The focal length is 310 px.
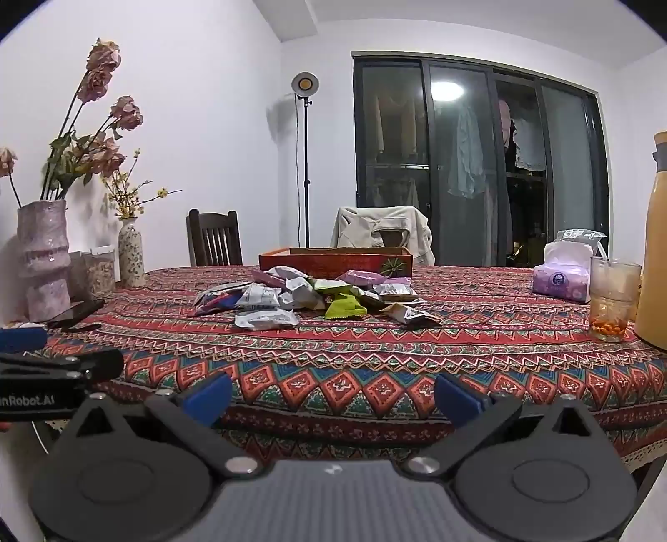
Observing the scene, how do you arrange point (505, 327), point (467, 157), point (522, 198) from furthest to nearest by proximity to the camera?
point (522, 198) → point (467, 157) → point (505, 327)

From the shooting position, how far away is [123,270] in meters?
0.677

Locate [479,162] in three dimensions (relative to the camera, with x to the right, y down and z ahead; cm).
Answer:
(128.9, -122.8, 233.5)

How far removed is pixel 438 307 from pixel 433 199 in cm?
194.3

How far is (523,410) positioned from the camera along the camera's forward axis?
7.5cm

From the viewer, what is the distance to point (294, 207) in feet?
7.214

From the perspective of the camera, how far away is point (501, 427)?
6.6cm

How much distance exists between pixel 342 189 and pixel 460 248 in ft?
3.810

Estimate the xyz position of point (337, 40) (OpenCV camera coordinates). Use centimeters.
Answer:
(3.0, -208.2, 181.8)

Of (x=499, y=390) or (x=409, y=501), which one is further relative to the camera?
(x=499, y=390)

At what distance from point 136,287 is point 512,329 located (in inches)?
31.63

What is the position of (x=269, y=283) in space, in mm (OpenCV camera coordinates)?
(-110, -30, 515)

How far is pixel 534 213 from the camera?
3.026m

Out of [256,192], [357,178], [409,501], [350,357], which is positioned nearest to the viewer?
[409,501]

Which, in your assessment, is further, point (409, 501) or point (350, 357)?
point (350, 357)

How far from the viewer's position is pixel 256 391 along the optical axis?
0.240m

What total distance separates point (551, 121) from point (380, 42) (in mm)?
1554

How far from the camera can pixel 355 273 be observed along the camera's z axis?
1.643 feet

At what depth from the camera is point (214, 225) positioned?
4.247 feet

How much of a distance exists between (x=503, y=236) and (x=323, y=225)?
4.585 ft

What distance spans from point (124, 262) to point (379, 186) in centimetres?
201.6

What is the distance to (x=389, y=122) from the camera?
211.7 cm

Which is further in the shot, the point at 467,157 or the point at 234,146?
the point at 467,157
